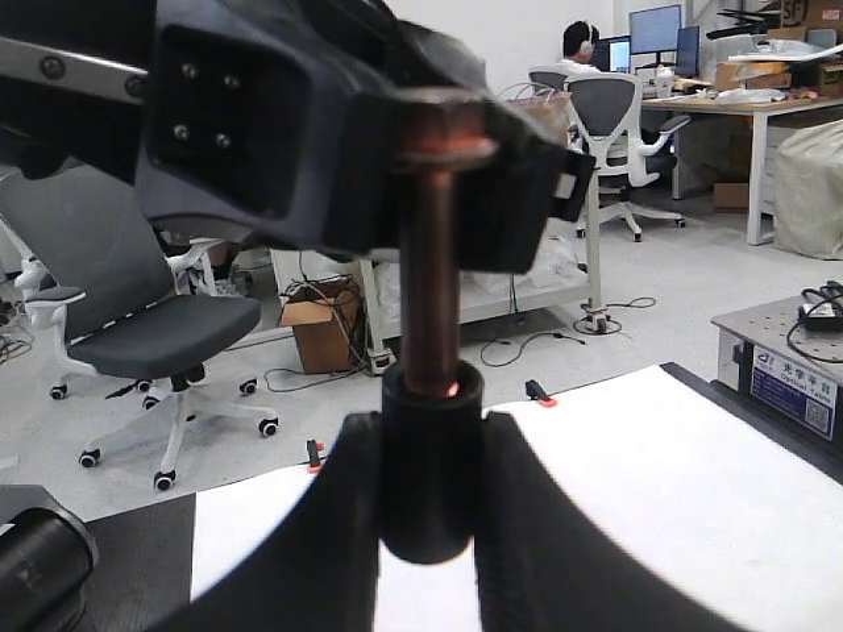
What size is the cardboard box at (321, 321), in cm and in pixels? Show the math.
Physical span: about 37.1 cm
Edges: (317, 280), (327, 372)
Span in the image = sqrt((327 - 317)^2 + (372 - 280)^2) = 93 px
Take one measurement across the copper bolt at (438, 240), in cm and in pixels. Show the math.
Physical span: about 5.0 cm
Edges: (425, 395), (451, 89)
Span in the image = sqrt((451 - 425)^2 + (395 - 89)^2) = 307 px
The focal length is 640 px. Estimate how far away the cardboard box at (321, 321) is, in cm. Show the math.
Distance from the camera = focal length * physical span / span in the image = 640 * 37.1 / 93 = 255.3 cm
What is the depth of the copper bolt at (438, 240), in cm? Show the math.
Distance from the camera = focal length * physical span / span in the image = 640 * 5.0 / 307 = 10.4 cm
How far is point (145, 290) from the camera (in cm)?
221.0
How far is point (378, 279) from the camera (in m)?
2.595
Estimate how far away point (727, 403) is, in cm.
75.9
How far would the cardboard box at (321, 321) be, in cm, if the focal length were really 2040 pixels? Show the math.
Distance from the camera = focal length * physical span / span in the image = 2040 * 37.1 / 93 = 813.8 cm
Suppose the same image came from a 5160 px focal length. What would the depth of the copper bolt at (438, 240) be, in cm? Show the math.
Distance from the camera = focal length * physical span / span in the image = 5160 * 5.0 / 307 = 84.0 cm
